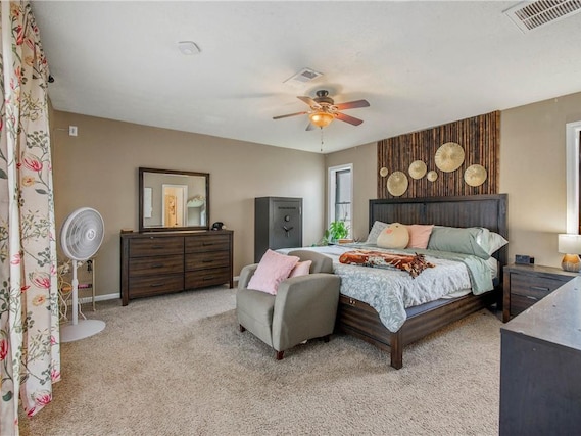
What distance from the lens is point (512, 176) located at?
368 centimetres

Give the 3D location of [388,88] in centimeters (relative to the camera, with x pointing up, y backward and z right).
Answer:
(138, -310, 105)

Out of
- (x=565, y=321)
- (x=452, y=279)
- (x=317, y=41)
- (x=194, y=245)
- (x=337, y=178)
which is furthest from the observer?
(x=337, y=178)

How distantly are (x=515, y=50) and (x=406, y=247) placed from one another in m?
2.53

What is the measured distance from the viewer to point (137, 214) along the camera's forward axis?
14.5ft

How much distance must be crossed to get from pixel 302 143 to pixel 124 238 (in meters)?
3.37

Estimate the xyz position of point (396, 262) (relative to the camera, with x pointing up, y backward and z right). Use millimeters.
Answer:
(-428, -2772, 1014)

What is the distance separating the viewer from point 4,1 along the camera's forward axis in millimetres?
1413

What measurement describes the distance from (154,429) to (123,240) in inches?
110

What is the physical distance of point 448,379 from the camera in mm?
2151

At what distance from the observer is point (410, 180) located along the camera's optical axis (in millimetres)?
4813

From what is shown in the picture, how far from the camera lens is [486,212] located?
152 inches

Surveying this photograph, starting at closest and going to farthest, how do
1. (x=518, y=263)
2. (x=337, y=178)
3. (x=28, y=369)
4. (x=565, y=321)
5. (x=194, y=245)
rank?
(x=565, y=321), (x=28, y=369), (x=518, y=263), (x=194, y=245), (x=337, y=178)

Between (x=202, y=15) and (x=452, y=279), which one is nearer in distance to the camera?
(x=202, y=15)

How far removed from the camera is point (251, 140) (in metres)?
5.34

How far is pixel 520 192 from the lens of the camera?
3604 mm

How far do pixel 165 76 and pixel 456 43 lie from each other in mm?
2585

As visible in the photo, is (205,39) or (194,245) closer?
(205,39)

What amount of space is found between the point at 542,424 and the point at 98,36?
3.26 m

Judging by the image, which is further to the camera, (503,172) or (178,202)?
(178,202)

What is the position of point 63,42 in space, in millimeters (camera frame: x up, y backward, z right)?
(1382, -2336, -1781)

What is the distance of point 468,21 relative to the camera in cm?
202

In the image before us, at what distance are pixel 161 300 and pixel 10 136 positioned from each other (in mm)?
3115
